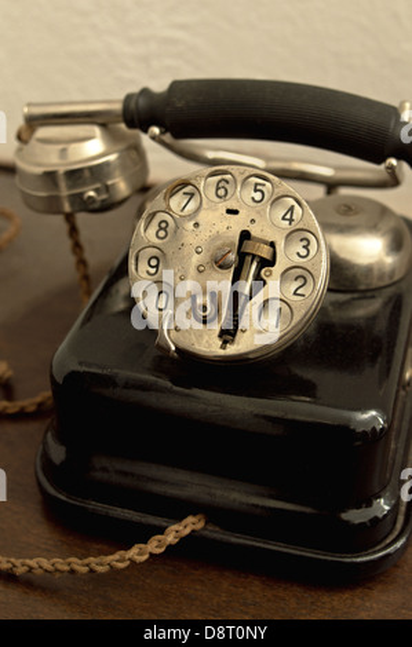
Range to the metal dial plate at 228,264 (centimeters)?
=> The metal dial plate at 228,264 sits about 49.9 cm away.
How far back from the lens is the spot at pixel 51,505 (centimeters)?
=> Close to 53.2 cm.
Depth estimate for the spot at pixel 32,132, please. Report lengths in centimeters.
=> It's about 61.7 cm away.
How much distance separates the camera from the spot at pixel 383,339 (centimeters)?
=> The spot at pixel 383,339 sits about 51.6 cm away.
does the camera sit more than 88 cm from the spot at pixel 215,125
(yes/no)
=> No.
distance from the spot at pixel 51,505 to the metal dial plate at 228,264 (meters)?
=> Approximately 0.121 m.
